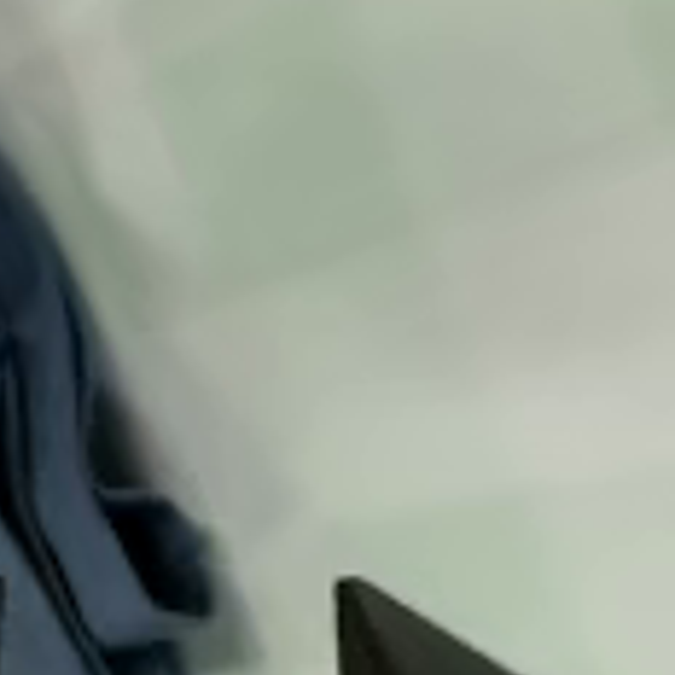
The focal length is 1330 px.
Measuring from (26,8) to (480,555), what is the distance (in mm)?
128

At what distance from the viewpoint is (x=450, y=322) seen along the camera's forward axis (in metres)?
0.217

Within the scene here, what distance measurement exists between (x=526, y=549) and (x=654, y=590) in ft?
0.067

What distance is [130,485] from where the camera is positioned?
26.4 cm

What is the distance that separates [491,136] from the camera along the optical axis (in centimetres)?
20.5

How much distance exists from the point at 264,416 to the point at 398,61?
69mm

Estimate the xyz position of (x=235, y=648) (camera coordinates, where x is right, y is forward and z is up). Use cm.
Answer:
(-2.0, 26.1, -6.1)

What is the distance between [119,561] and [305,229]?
0.077 m

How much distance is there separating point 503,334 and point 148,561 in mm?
90

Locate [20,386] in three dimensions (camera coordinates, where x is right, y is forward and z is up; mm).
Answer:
(-63, 261, -10)

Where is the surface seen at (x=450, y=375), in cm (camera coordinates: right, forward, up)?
(1.8, 21.9, -0.6)

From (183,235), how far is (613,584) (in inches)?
3.69

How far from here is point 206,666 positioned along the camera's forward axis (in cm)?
26.7

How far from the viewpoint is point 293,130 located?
0.728 feet

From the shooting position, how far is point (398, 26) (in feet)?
0.681

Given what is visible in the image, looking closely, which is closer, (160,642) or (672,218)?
(672,218)

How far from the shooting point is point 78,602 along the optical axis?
264mm

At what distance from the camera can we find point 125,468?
0.865 ft

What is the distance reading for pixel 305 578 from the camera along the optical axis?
24.6cm
